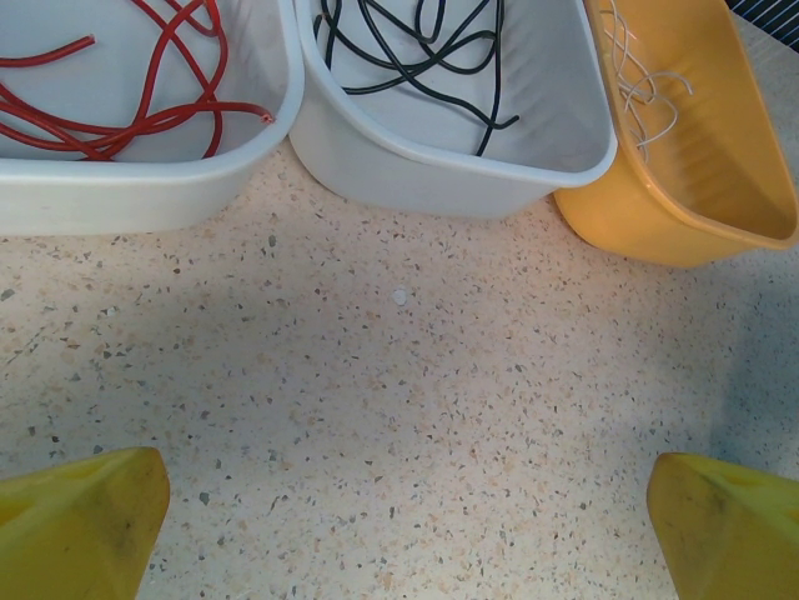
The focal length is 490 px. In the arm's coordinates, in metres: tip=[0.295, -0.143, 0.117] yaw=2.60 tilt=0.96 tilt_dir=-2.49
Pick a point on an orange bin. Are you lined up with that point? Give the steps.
Orange bin: at (712, 196)
Going straight down, the gripper lands at: (275, 487)
Gap right in the image ≈ 0.285 m
Gap up in the image ≈ 0.196 m
Image right, in the arm's axes = (cos(yaw), sin(yaw)) = (cos(2.60), sin(2.60)) = (-0.857, 0.516)
Image up, in the arm's axes = (-sin(yaw), cos(yaw)) = (-0.516, -0.857)
Move = gap right * image right + gap up * image up = 0.285 * (-0.857, 0.516) + 0.196 * (-0.516, -0.857) = (-0.345, -0.021) m
Target = tip + move = (0.295, -0.143) + (-0.345, -0.021) = (-0.050, -0.164) m
Distance to move = sqrt((-0.345)^2 + (-0.021)^2) = 0.346 m
Lined up (within 0.02 m)? 0.346 >= 0.02, so no
